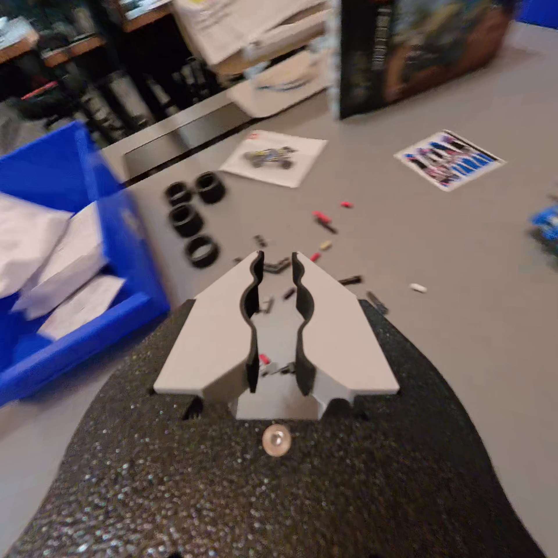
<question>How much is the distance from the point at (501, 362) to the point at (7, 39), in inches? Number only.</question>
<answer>75.4</answer>
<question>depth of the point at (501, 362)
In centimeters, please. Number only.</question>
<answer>17.9</answer>
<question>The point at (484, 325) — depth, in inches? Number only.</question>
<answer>7.6</answer>
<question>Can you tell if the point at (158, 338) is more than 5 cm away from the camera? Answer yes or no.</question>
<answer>Yes</answer>
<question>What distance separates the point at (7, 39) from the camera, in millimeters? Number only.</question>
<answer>1007</answer>
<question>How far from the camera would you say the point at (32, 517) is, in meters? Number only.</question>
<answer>0.192</answer>
